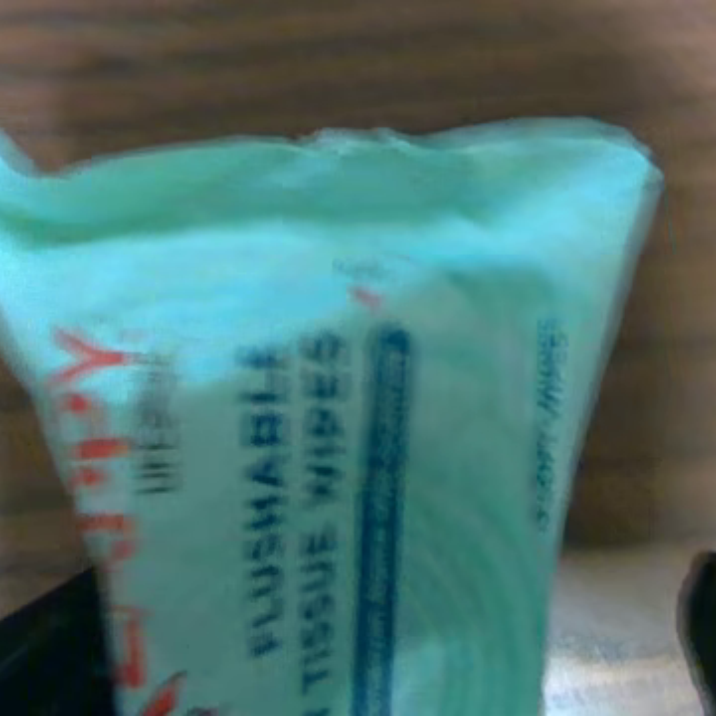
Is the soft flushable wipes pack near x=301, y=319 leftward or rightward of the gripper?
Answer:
left
